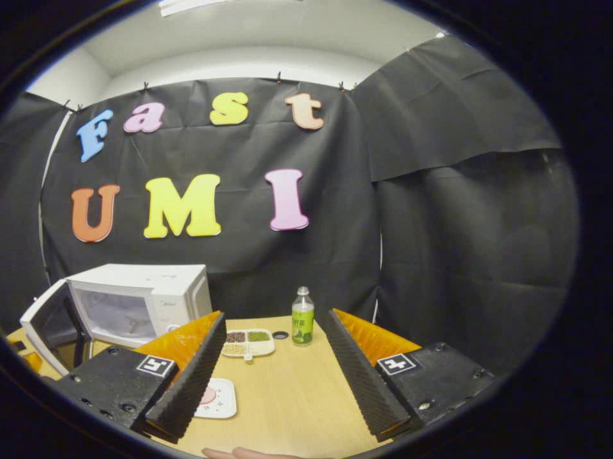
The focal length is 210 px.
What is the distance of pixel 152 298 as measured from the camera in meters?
0.360

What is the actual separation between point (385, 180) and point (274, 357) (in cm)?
97.7

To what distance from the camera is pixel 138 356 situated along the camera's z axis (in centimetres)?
4.9

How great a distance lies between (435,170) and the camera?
0.659 m

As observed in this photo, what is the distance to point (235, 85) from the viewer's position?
2.767 feet

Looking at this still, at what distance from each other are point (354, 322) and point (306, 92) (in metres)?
1.329

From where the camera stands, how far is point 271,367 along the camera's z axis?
0.436 meters

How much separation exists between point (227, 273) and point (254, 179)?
49.7 cm

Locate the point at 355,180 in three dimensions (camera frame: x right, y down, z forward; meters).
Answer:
(0.263, -0.287, 1.025)

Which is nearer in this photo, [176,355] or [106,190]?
[176,355]

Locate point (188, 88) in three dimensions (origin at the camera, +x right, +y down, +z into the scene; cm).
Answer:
(-61.0, -93.1, 74.5)

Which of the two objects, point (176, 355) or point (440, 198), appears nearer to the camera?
point (176, 355)

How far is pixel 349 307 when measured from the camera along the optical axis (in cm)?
100.3

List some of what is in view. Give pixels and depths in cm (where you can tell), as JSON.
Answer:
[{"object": "open oven", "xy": [139, 299]}, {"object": "green bottle", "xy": [302, 324], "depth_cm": 54.4}, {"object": "plate", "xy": [222, 401]}]

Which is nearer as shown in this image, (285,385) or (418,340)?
(285,385)

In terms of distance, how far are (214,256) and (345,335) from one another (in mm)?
824

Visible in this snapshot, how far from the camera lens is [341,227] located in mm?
1010

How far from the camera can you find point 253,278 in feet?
2.829
